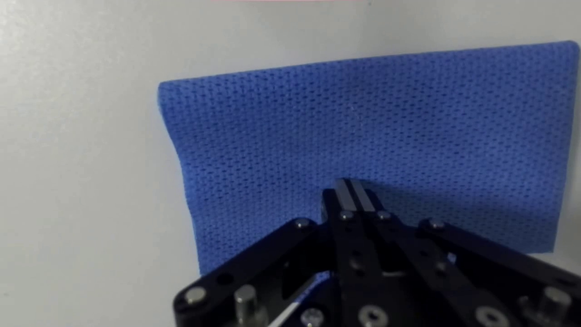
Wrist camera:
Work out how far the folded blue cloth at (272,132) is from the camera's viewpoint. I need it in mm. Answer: 163 mm
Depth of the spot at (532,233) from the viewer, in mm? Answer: 180 mm
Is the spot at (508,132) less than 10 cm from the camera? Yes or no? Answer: no
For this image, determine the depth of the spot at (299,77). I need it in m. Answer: 0.154 m
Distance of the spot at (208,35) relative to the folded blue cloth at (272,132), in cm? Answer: 5.3 cm
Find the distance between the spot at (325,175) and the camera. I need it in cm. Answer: 17.0 cm
